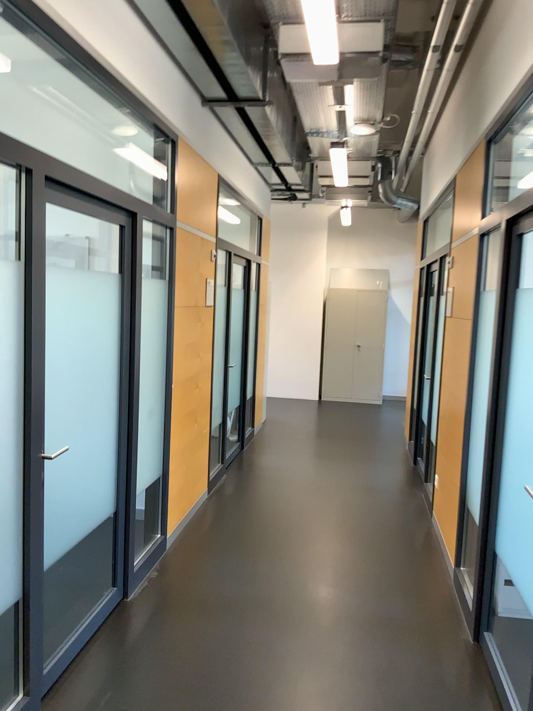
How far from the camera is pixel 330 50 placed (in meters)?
2.96

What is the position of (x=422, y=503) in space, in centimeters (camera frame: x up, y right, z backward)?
(-127, 129, -485)

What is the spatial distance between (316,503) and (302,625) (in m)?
1.82

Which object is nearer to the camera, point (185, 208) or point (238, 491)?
point (185, 208)

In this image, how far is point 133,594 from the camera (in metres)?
3.22

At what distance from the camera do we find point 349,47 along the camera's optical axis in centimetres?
325

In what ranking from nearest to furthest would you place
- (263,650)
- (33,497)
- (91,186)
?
(33,497) → (91,186) → (263,650)

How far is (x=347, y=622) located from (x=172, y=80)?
313cm

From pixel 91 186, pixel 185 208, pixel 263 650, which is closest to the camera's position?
pixel 91 186

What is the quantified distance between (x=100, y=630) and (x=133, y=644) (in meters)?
0.20

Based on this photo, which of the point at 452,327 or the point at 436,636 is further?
the point at 452,327

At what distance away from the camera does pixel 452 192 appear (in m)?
4.23

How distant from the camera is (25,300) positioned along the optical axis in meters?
2.15

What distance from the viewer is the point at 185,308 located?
4.17m

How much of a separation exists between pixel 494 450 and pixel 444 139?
8.96 feet

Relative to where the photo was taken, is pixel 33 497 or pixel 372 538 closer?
pixel 33 497

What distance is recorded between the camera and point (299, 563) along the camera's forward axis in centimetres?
367

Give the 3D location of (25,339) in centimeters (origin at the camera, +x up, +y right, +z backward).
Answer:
(3, -87, -214)

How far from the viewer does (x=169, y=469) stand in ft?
12.6

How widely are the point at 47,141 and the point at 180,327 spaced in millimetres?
1533

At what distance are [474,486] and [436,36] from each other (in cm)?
302

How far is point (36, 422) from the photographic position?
217 centimetres

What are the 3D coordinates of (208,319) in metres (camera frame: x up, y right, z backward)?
(0.22, -0.45, -4.67)
